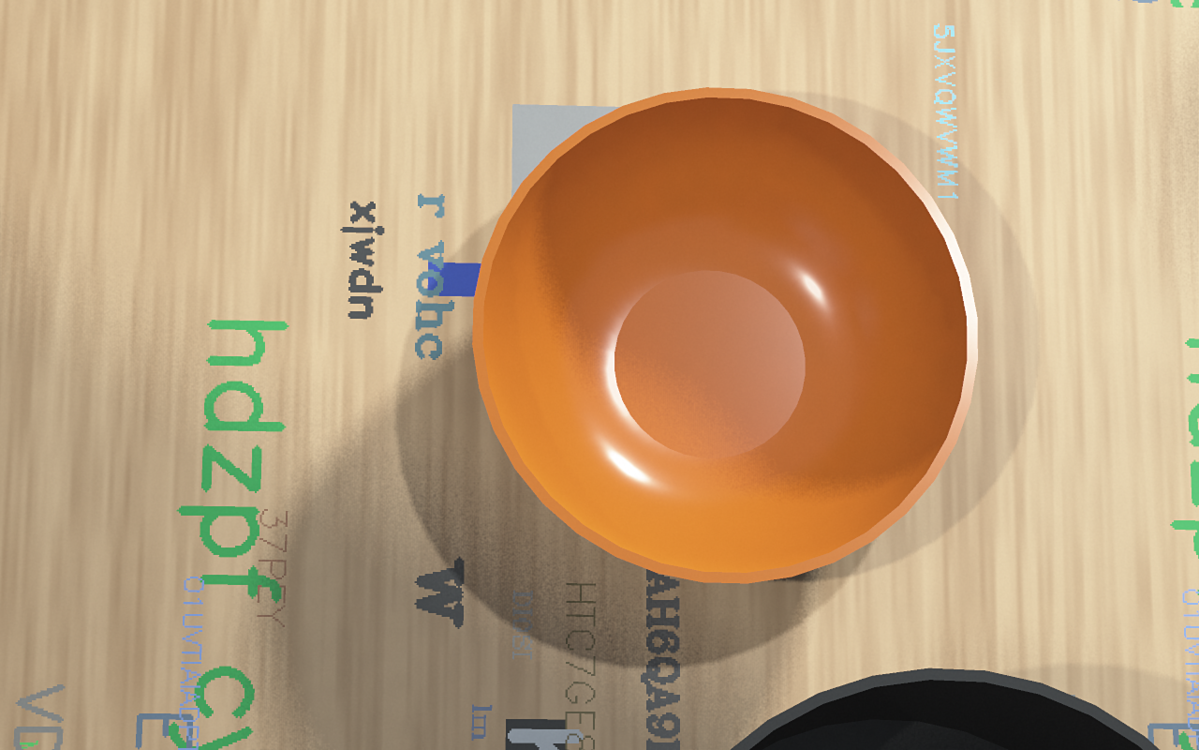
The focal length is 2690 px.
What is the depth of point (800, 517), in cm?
77.4
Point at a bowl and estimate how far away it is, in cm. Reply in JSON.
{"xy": [725, 335], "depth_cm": 79.9}
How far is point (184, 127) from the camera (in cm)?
80.5
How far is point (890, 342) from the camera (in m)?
0.788
